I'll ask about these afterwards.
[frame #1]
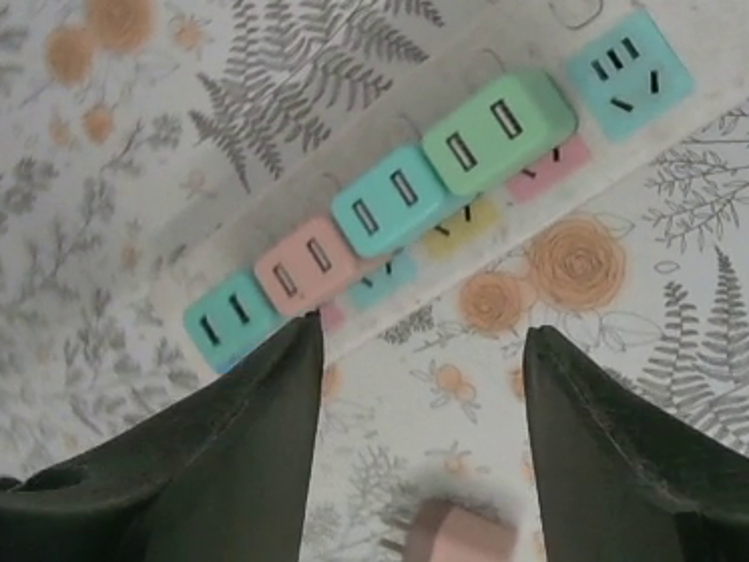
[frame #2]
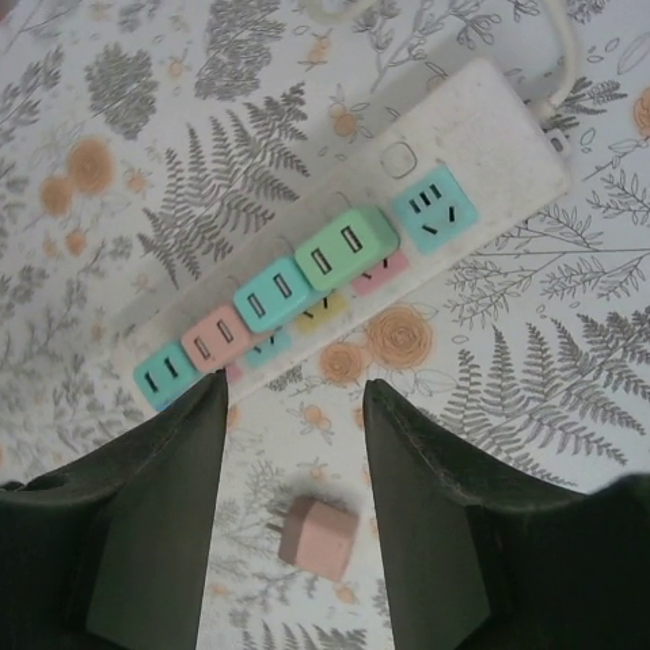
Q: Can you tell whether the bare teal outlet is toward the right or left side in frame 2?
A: Right
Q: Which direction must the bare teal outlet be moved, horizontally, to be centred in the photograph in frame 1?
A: Left
